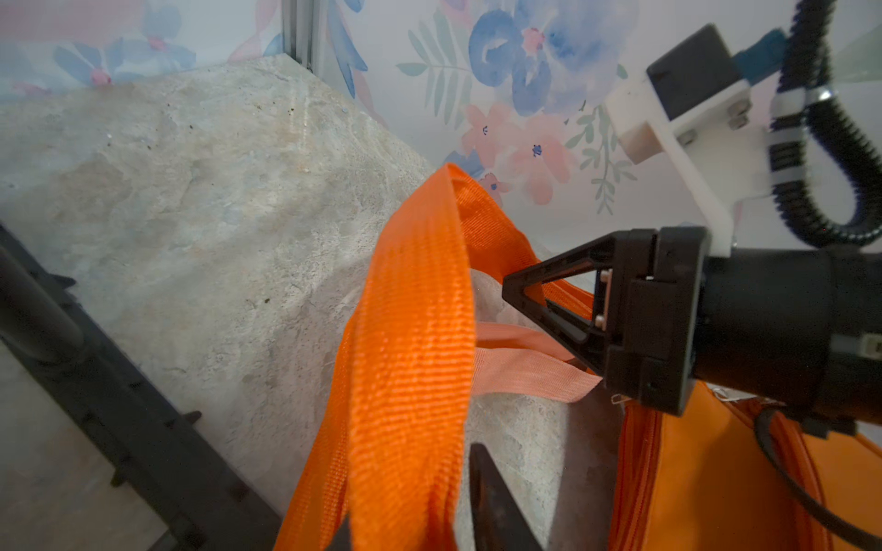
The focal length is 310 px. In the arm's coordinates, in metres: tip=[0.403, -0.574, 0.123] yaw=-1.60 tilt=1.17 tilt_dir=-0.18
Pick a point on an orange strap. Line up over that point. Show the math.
Orange strap: at (384, 465)
Spot straight below the gripper: (371, 495)
Error right in the picture ≈ -0.022 m (measured in the arm's xy plane; from this camera angle, the point appears right of the landing spot)
Error up in the picture ≈ -0.009 m (measured in the arm's xy plane; from this camera angle, the point appears above the landing spot)
Picture right, in the arm's axes = (cos(yaw), sin(yaw)) = (cos(-1.60), sin(-1.60)) = (-0.029, -1.000)
Picture up, in the arm's axes = (-sin(yaw), cos(yaw)) = (1.000, -0.029)
Move = error right · picture right + error up · picture up = -0.022 · (-0.029, -1.000) + (-0.009) · (1.000, -0.029) = (-0.008, 0.022) m
Target = tip + move = (0.403, -0.574) + (-0.008, 0.022) = (0.395, -0.552) m
Length of the move = √((-0.008)² + 0.022²) = 0.023 m
Lined up before moving (within 0.02 m)? 0.023 ≥ 0.02, so no
